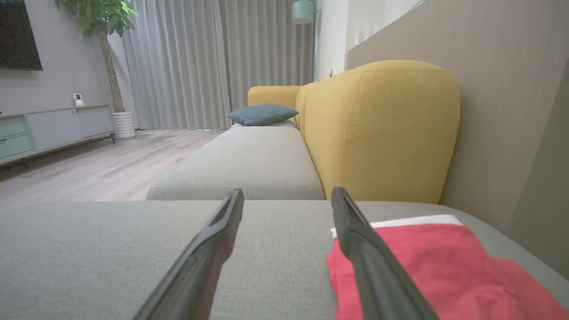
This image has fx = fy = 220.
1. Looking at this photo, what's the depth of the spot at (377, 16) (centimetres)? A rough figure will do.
157 centimetres.
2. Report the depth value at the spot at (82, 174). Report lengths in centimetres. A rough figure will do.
173 centimetres.
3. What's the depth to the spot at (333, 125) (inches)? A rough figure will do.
25 inches.
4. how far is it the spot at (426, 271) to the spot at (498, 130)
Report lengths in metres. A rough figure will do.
0.46 metres.
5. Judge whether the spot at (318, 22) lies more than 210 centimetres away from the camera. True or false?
True.
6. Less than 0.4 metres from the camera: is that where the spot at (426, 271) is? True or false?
True.
